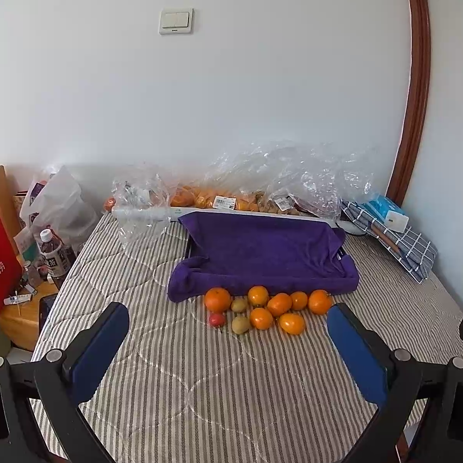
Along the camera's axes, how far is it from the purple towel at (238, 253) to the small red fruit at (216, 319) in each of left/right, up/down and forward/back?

Left 36 millimeters, down 88 millimeters and back 147 millimeters

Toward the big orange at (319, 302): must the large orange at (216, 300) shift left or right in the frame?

Right

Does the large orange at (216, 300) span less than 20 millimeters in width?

No

